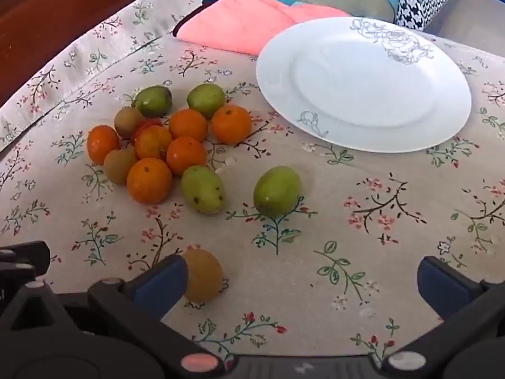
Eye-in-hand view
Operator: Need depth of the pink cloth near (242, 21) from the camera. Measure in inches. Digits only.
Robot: 14.7
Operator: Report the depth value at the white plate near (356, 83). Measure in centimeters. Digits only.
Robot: 32.5
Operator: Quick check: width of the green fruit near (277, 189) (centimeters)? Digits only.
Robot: 3.3
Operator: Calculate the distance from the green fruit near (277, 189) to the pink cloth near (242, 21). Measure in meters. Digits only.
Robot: 0.244
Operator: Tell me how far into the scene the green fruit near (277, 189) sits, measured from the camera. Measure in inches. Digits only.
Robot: 8.8
